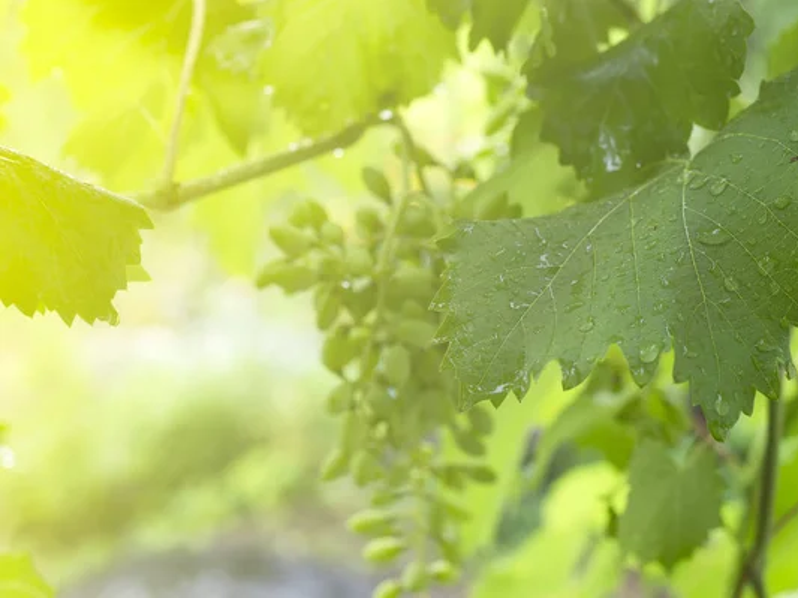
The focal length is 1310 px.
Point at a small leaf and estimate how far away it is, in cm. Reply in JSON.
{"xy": [669, 504], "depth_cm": 46.6}
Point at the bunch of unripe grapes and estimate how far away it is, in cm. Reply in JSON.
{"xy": [387, 375], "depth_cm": 40.4}
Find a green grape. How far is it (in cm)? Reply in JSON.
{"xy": [288, 276], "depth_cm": 41.0}
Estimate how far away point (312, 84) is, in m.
0.42
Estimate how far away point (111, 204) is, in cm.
34.9
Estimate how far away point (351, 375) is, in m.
0.43
